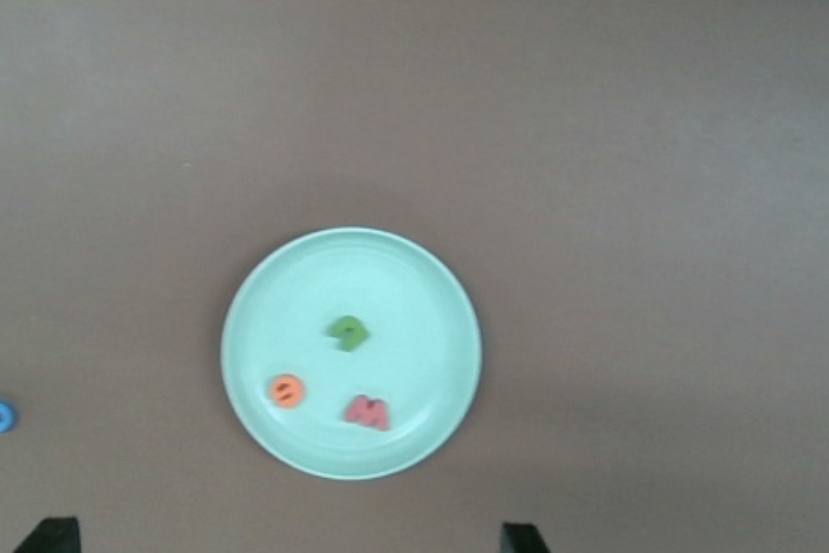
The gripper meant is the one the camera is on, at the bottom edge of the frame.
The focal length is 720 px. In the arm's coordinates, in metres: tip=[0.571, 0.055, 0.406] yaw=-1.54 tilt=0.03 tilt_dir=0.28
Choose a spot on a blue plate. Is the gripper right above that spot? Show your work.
Blue plate: pixel (352, 341)
Spot straight below the gripper: (328, 309)
Gap right in the image ≈ 0.018 m
Gap up in the image ≈ -0.027 m
Image right, in the arm's axes = (cos(yaw), sin(yaw)) = (cos(-1.54), sin(-1.54)) = (0.031, -1.000)
Image up, in the arm's axes = (-sin(yaw), cos(yaw)) = (1.000, 0.031)
Move = gap right · image right + gap up · image up = 0.018 · (0.031, -1.000) + (-0.027) · (1.000, 0.031) = (-0.026, -0.019) m
Target = tip + move = (0.571, 0.055) + (-0.026, -0.019) = (0.545, 0.036) m
Distance to move = √((-0.026)² + (-0.019)²) = 0.032 m
Lined up (within 0.02 m)? 0.032 ≥ 0.02, so no
